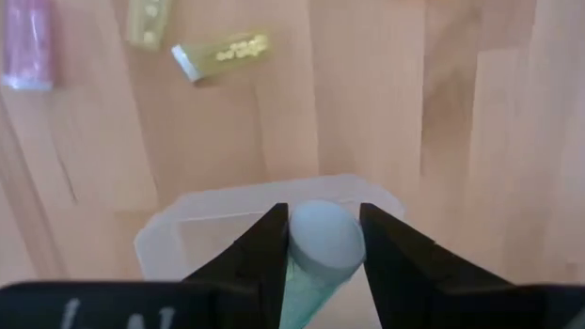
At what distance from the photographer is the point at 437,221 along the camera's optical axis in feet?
1.009

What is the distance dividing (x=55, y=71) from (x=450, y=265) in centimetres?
27.7

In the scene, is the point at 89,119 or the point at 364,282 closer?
the point at 89,119

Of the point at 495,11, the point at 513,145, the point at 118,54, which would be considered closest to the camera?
the point at 118,54

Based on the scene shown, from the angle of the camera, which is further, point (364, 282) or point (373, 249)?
point (364, 282)

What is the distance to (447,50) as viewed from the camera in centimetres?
25.6

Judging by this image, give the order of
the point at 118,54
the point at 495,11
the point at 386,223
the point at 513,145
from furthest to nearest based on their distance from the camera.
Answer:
the point at 513,145 > the point at 495,11 > the point at 118,54 > the point at 386,223

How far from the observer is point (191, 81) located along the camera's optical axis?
237mm

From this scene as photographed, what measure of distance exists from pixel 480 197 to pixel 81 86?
368mm

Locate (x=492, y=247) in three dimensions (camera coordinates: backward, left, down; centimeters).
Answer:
(-32.7, -21.6, 9.0)

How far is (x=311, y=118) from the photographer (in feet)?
0.850

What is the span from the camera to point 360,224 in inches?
3.82

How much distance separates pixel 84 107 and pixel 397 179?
0.270 metres

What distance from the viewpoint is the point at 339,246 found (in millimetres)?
95

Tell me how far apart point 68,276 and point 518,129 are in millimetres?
439

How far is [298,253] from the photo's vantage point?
0.306ft

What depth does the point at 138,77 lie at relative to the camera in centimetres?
23.2

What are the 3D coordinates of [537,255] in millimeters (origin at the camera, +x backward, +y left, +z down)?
(-338, -274, 102)

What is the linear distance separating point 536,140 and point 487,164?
0.173 feet

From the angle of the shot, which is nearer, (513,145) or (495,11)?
(495,11)

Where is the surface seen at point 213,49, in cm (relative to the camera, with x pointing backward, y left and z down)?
(-23.3, 6.0, -8.8)

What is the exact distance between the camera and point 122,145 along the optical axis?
24.6 centimetres

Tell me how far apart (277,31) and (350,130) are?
10.0 cm
